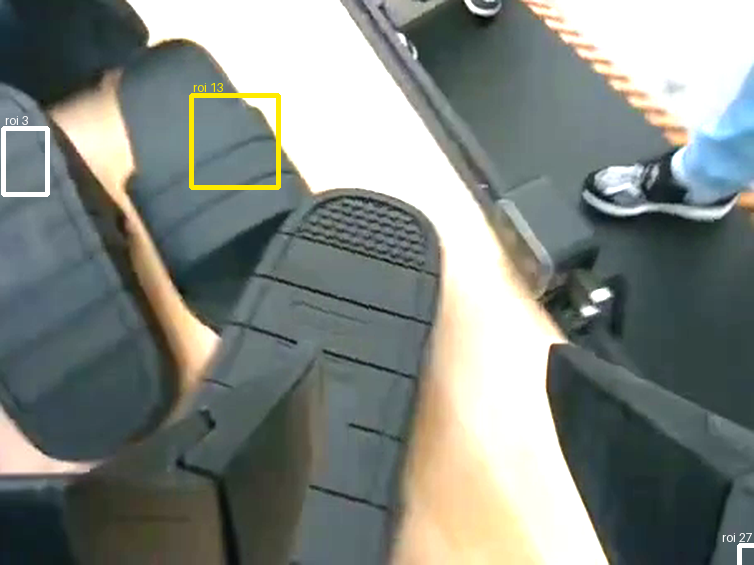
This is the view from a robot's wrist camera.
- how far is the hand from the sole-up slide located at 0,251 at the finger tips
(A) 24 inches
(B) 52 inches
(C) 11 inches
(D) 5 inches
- C
